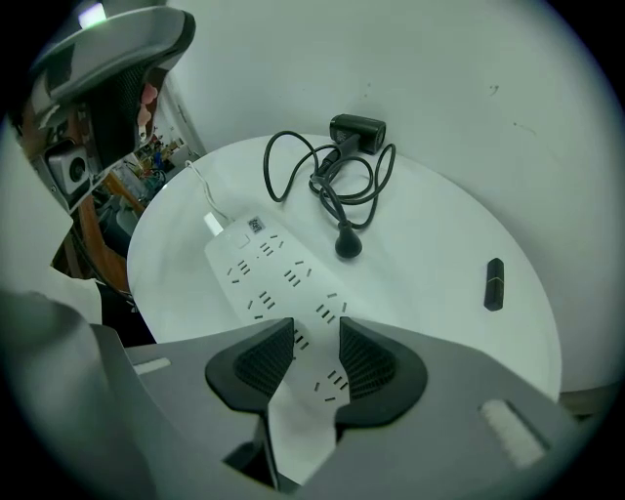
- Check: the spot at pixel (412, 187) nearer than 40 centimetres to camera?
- yes
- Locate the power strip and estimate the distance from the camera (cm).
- (257, 261), 13.4 centimetres
